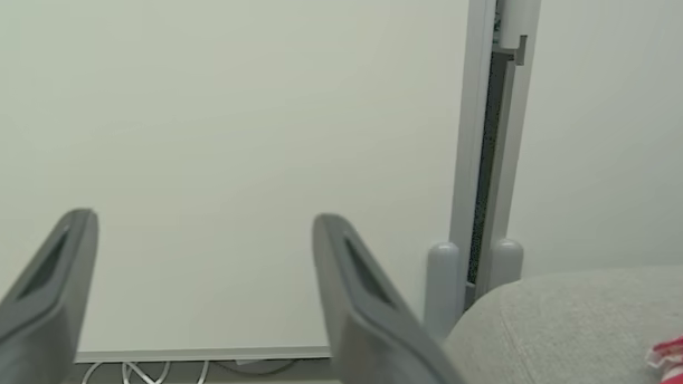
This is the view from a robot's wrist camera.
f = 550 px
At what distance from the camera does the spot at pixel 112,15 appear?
It's roughly 23.3 in from the lens.
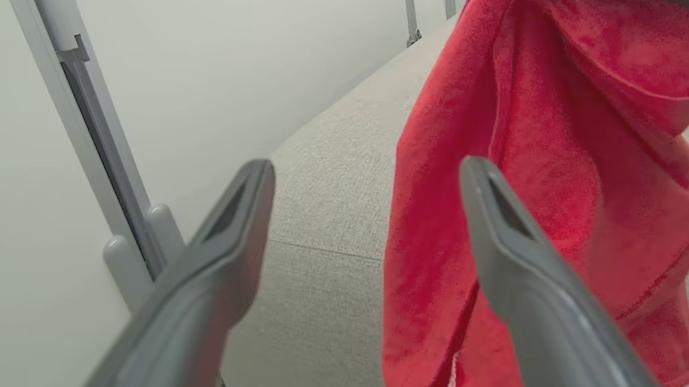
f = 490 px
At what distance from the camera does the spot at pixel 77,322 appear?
It's roughly 25.9 in from the lens.
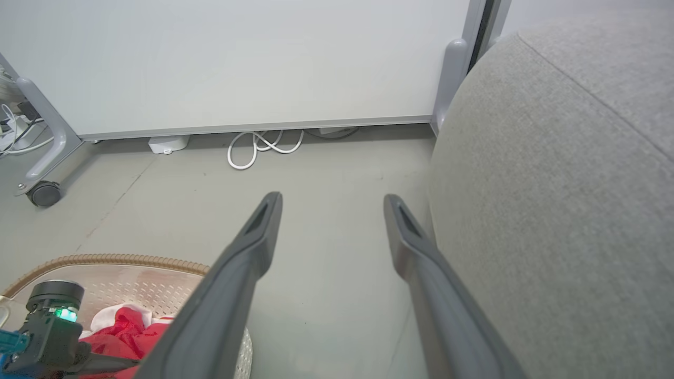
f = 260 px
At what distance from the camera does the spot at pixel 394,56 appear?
It's roughly 19.8 in from the lens.
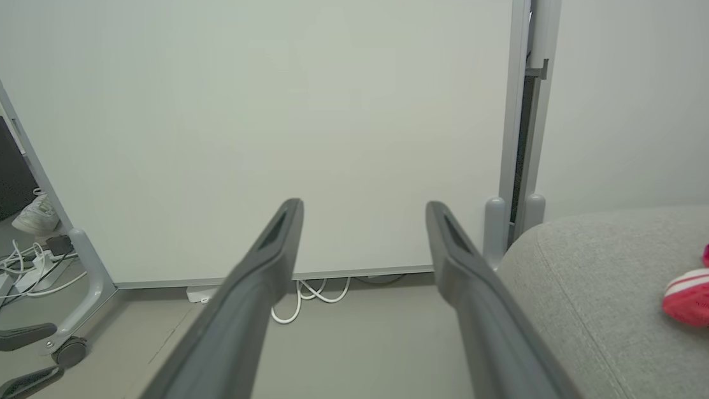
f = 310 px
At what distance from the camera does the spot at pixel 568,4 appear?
It's roughly 18.3 in from the lens.
